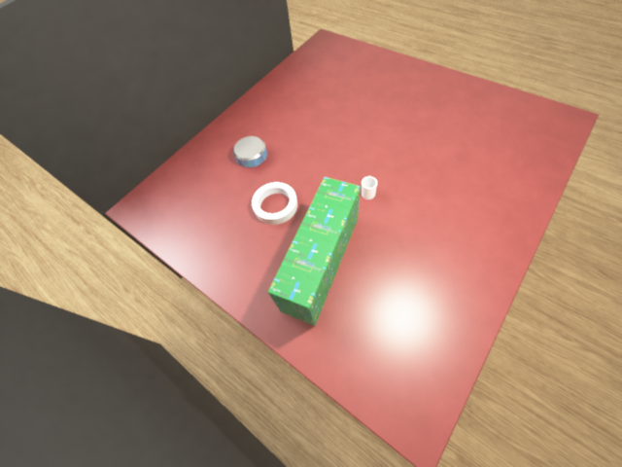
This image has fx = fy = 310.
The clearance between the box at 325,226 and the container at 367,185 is 0.06 m.
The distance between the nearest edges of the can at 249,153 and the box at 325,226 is 0.23 m.
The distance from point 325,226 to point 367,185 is 0.23 m.
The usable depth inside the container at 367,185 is 0.04 m.
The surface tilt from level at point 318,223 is 0°.
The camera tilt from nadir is 30°.
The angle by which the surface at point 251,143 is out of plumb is 90°.
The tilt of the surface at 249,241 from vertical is 90°.
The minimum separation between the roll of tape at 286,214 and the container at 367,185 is 0.15 m.
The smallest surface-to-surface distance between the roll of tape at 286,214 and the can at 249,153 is 0.09 m.
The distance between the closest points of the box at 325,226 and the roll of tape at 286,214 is 0.07 m.
